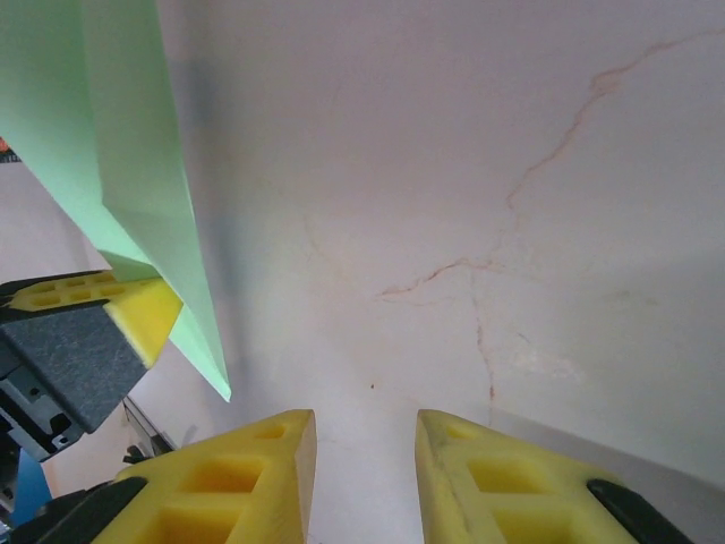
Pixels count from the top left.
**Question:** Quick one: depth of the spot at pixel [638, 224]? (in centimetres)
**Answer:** approx. 8.0 cm

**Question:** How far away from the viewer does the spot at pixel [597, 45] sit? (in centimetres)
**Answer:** approx. 7.7 cm

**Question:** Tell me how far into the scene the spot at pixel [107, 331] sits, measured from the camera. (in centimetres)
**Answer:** approx. 17.7 cm

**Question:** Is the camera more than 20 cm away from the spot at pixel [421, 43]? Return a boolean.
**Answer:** false

